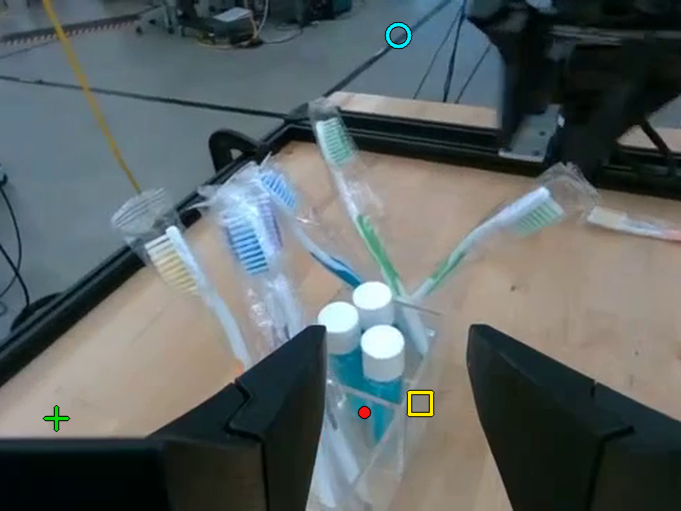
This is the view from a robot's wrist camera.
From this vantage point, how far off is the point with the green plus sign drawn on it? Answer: about 327 mm
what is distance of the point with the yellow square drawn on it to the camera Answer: about 307 mm
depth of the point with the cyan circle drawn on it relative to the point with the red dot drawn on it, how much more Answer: about 3596 mm
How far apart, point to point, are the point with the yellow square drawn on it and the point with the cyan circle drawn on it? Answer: about 4056 mm
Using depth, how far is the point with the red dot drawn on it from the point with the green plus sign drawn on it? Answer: about 232 mm
